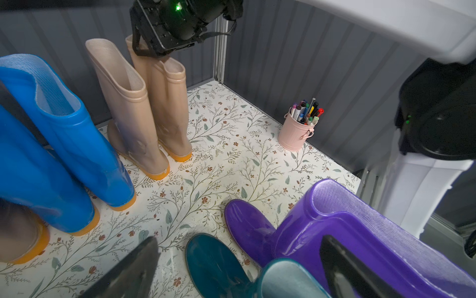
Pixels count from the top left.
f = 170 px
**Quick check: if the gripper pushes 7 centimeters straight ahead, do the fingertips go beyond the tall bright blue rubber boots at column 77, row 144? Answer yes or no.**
No

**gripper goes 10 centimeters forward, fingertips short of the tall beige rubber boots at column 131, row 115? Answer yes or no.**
Yes

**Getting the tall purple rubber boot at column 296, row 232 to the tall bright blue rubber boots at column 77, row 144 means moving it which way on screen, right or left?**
Left

